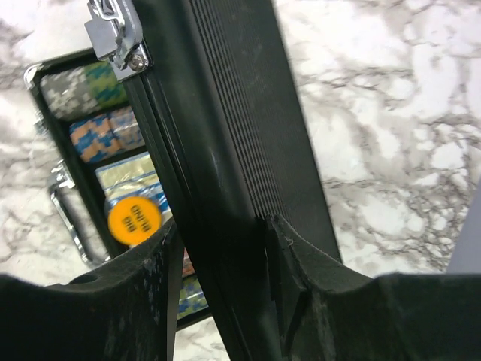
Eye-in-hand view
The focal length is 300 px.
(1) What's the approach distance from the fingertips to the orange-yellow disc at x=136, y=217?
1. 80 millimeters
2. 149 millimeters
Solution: 1. 80 millimeters
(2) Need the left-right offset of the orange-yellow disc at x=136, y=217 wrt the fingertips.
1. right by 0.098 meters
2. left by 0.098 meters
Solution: 2. left by 0.098 meters
